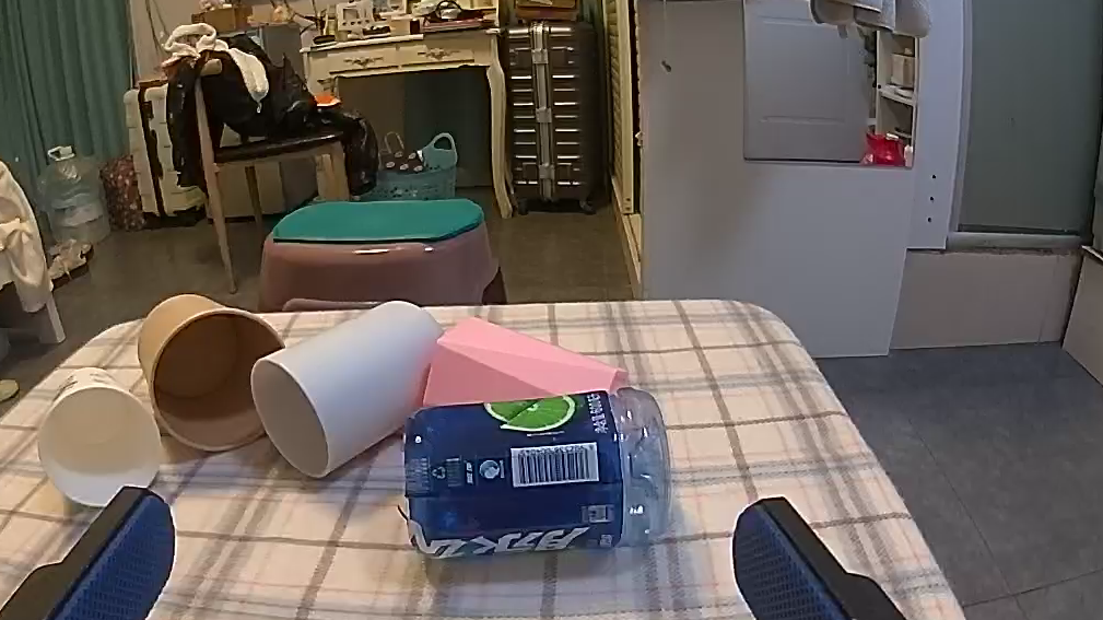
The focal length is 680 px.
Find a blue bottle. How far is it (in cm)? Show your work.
Location: (532, 470)
Edge pixels: (406, 489), (668, 462)
Size in the image = sqrt((668 - 406)^2 + (489 - 462)^2) = 263 px
True size: about 11.1 cm
Depth = focal length * true size / size in the image = 680 * 11.1 / 263 = 28.7 cm
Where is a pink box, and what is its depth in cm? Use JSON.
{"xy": [511, 371], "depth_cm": 34.1}
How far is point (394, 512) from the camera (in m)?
0.325
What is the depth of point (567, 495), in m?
0.260
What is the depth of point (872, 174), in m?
1.179
